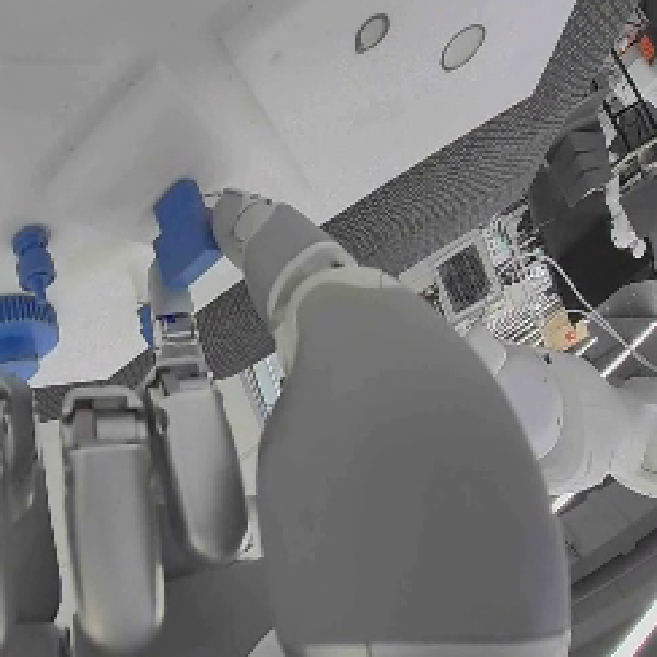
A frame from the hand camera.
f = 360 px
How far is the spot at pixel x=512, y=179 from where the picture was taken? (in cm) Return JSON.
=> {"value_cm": 44.3}
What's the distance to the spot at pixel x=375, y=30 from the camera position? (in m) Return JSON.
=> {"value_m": 0.106}
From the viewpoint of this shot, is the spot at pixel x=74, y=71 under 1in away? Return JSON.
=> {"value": false}
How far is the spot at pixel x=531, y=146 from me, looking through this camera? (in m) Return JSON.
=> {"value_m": 0.360}
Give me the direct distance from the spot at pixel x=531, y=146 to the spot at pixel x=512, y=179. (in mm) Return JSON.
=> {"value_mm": 85}
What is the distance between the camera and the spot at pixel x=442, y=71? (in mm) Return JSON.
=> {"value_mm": 145}
